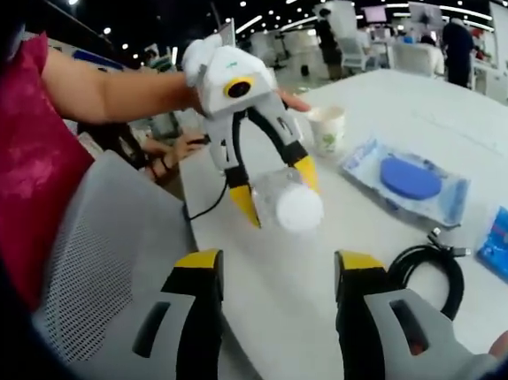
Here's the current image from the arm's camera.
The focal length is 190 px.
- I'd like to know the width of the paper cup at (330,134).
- Approx. 0.056 m.
